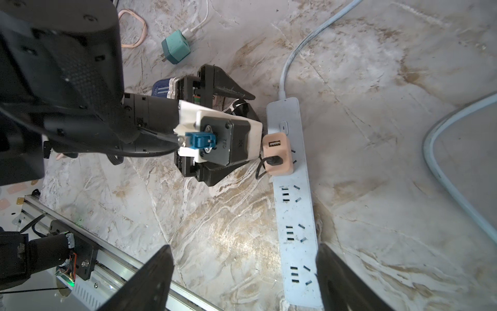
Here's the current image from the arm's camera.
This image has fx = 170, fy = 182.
What's the z-distance of the power strip at pixel (292, 188) from the camera?
A. 33.6 in B. 8.3 in C. 16.7 in
Answer:
B
What would you say the width of the teal charger at pixel (176, 50) is?
A. 2.2 in B. 4.6 in
Answer:
A
Find the real distance, not the image one, between the power strip at pixel (292, 188) and the teal charger at pixel (176, 50).
A. 19.4 in B. 46.8 in C. 12.5 in D. 30.1 in
Answer:
C
